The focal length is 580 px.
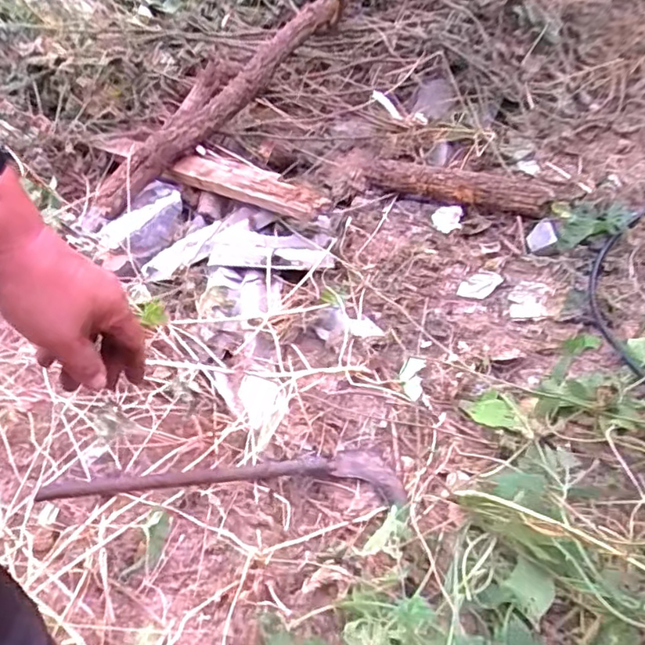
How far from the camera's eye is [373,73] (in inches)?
69.20

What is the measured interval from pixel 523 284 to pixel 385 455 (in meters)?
0.436

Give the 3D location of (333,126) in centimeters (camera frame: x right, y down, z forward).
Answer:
(2.8, -52.5, 156.2)

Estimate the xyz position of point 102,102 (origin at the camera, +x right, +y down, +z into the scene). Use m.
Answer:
(-0.588, -0.588, 1.562)

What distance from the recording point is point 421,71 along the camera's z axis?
1483 millimetres

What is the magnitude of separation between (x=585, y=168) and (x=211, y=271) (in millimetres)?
859

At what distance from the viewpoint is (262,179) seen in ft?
4.307

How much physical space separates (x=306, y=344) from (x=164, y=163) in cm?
63.9

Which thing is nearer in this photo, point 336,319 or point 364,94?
point 336,319

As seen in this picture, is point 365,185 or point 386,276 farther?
point 365,185

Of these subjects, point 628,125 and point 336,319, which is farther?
point 628,125

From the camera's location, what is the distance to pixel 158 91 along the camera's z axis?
157.0 cm

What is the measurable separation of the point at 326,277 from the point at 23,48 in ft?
3.840

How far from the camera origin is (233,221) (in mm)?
1340

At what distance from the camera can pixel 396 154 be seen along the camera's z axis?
4.942ft

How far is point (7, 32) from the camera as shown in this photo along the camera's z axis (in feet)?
5.419

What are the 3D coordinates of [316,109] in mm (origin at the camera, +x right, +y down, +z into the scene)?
(-16, -575, 1571)

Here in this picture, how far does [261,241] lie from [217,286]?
147 mm

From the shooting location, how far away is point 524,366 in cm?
97.8

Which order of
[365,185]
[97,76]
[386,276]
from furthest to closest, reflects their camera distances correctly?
[97,76]
[365,185]
[386,276]

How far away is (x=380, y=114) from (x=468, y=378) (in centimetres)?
87.4

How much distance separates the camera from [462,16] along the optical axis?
1.564 metres

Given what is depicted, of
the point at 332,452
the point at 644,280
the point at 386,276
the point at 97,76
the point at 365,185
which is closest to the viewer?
the point at 332,452
